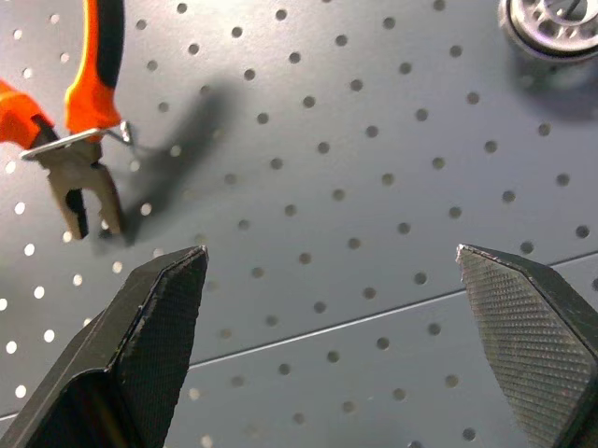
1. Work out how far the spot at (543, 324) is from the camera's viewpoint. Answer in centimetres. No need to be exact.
approximately 7 centimetres
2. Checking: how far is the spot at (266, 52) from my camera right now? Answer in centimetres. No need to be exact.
approximately 22 centimetres
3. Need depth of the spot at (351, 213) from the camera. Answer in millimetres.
approximately 209 millimetres
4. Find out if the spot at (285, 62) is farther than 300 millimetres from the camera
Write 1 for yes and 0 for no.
0
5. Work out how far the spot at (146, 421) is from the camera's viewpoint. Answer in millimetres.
approximately 66 millimetres
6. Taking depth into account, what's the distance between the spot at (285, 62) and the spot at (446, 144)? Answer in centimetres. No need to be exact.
approximately 11 centimetres
